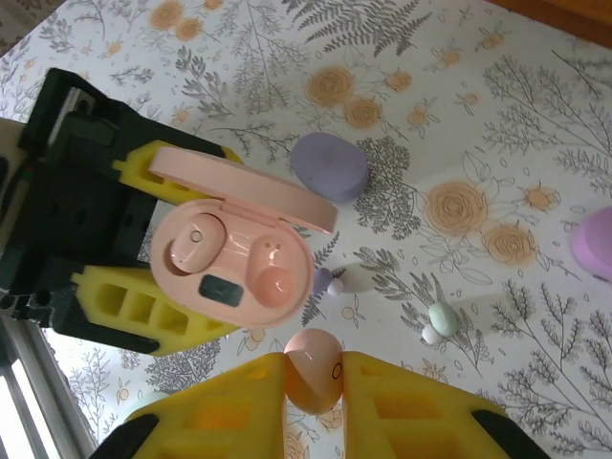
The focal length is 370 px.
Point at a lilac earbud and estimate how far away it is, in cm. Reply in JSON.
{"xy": [325, 281], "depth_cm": 25.4}
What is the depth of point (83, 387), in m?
0.290
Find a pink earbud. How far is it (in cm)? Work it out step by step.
Position in the image: (313, 367)
Endpoints: (313, 329), (313, 413)
Span in the image = 413 - 329 = 84 px
True span: about 1.9 cm
Depth = focal length * true span / span in the image = 370 * 1.9 / 84 = 8.4 cm
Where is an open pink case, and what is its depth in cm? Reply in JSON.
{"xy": [234, 259], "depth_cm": 13.1}
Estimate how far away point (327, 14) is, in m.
0.342
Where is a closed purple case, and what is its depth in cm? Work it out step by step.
Position in the image: (330, 165)
Endpoints: (294, 148), (366, 184)
Span in the image = sqrt((366 - 294)^2 + (184 - 148)^2) = 80 px
True span: about 6.0 cm
Depth = focal length * true span / span in the image = 370 * 6.0 / 80 = 27.8 cm
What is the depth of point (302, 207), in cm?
10.2
